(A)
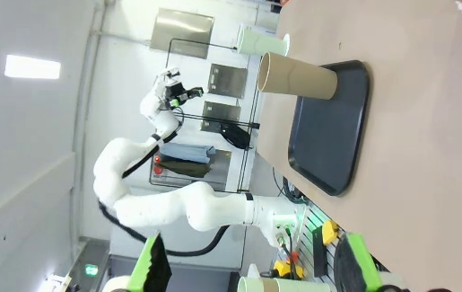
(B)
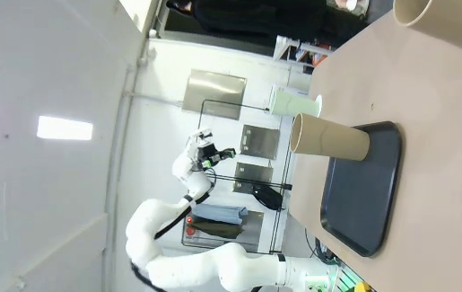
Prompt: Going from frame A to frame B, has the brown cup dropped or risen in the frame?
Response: Dropped

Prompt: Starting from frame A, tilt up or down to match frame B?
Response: Up

